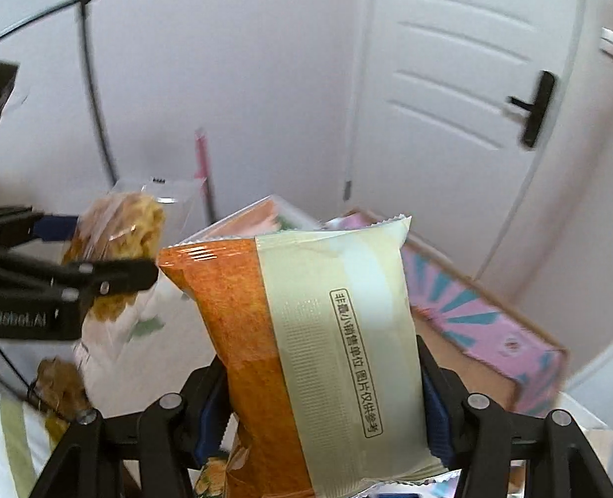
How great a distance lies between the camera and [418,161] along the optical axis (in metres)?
1.127

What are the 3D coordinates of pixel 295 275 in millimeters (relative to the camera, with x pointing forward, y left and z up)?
(91, 3, -8)

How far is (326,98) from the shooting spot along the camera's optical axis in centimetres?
110.7

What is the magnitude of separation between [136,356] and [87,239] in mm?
243

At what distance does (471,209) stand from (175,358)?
1113 mm

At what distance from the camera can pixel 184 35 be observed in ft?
1.955

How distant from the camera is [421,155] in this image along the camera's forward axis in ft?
3.608

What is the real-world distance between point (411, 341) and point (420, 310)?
0.970ft

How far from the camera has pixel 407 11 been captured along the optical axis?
2.636 ft

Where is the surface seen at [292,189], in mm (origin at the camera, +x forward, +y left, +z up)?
(1285, 61, 253)

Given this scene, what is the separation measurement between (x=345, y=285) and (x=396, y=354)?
25 mm

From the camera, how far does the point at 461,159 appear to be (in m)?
0.982

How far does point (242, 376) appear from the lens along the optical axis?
79 mm

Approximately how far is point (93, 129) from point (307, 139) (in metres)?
0.821

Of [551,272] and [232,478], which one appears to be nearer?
[232,478]

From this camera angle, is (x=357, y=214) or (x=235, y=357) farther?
(x=357, y=214)

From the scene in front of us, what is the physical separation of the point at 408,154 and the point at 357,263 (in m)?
1.186

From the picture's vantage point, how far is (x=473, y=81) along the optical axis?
0.798 metres

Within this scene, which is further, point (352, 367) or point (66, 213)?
point (66, 213)

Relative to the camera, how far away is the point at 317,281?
89 mm

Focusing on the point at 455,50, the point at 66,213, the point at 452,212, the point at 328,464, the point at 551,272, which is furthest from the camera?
the point at 452,212

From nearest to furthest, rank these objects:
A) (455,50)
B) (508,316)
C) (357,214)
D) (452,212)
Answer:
1. (508,316)
2. (357,214)
3. (455,50)
4. (452,212)

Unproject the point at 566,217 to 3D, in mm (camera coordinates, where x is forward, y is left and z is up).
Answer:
(761, -893, 122)
